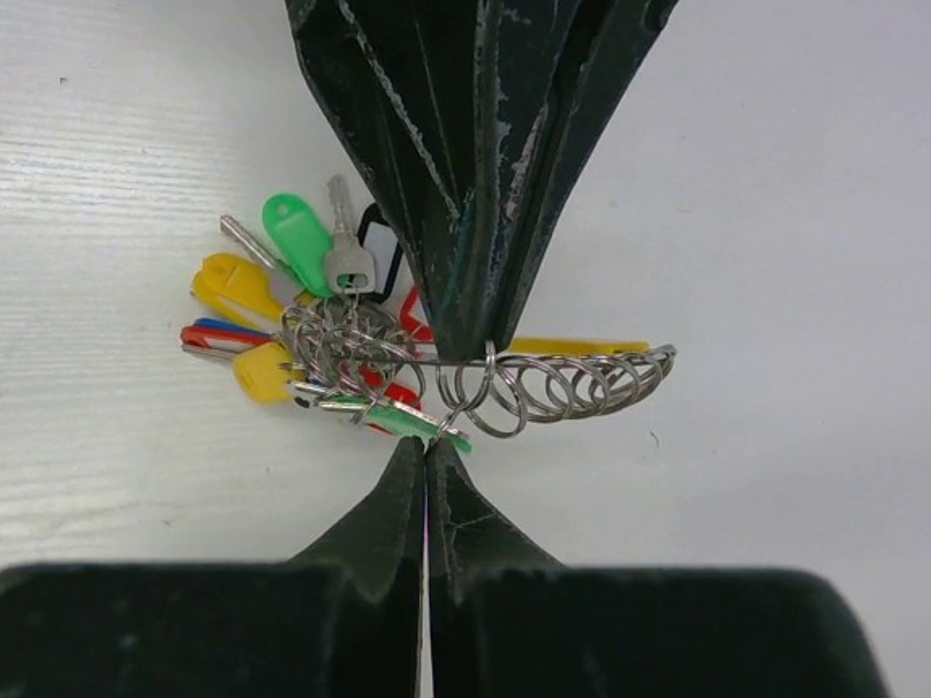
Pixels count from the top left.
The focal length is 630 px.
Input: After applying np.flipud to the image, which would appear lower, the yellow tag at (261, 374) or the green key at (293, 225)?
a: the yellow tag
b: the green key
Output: b
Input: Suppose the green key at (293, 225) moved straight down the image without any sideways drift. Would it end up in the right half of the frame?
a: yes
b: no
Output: b
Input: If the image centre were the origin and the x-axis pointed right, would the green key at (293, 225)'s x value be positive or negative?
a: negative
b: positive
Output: a
